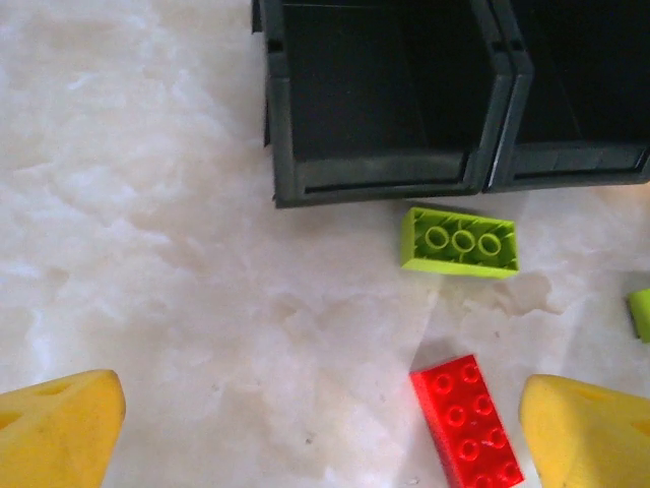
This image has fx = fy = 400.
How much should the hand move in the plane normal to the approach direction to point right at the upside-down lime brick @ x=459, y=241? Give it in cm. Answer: Right: 8.1 cm and down: 2.7 cm
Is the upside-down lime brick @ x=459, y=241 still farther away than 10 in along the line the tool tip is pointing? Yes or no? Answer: No
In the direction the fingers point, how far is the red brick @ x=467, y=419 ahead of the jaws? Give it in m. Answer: 0.070 m
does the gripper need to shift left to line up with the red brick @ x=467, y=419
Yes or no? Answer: No
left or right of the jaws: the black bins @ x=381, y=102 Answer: Right
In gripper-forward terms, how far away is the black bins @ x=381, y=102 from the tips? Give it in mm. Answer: 221 mm
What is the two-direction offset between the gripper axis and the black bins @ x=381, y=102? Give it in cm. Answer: Right: 4.1 cm and up: 4.1 cm
